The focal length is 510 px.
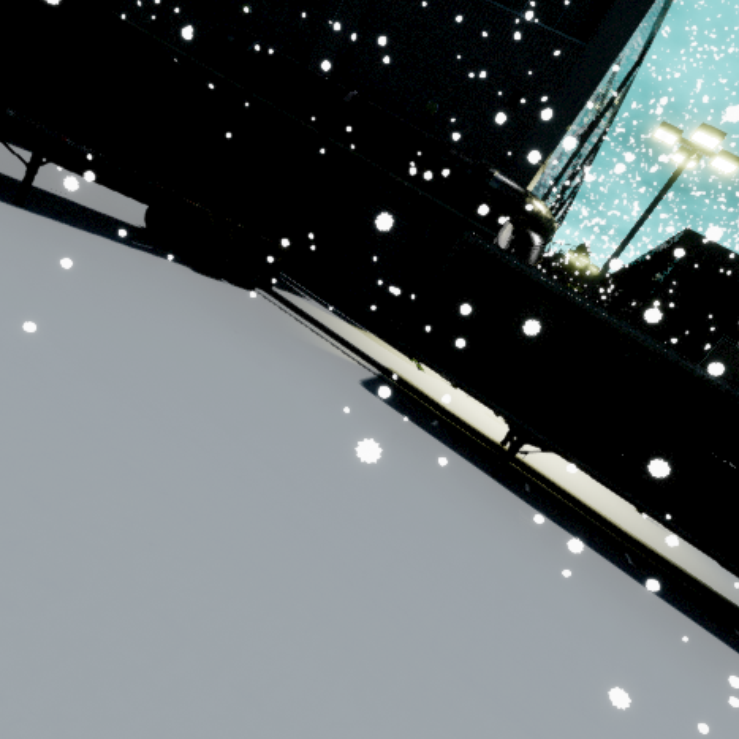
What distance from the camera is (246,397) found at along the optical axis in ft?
22.8

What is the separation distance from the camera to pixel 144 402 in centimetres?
521

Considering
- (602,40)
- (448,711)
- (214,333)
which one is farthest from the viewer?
(602,40)

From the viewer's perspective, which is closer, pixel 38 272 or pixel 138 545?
pixel 138 545

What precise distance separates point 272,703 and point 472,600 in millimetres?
3189

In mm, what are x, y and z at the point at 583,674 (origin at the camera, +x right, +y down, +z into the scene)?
(2302, 3340, 5647)

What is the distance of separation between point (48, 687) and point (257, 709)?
3.82 ft

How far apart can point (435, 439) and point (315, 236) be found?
24.6 ft

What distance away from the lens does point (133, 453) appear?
4.30 m

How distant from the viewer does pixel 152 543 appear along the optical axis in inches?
138

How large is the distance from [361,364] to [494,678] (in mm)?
9542

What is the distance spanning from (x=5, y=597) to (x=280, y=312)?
11504 mm

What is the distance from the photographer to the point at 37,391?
4289 millimetres

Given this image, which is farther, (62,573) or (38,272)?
(38,272)

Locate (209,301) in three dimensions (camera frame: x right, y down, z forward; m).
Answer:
(-3.38, -1.41, 10.41)

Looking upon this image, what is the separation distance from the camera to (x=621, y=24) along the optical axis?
52.3 ft

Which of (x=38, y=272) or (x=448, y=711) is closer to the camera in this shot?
(x=448, y=711)

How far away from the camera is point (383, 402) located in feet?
37.3

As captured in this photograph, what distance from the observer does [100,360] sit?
546 cm

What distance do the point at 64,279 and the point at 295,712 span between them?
21.2ft

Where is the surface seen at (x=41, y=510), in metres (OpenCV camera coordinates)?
(-2.19, 0.94, 3.17)

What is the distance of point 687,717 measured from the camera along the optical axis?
6246 millimetres

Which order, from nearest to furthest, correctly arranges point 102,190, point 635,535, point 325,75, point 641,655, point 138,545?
point 138,545, point 641,655, point 635,535, point 102,190, point 325,75
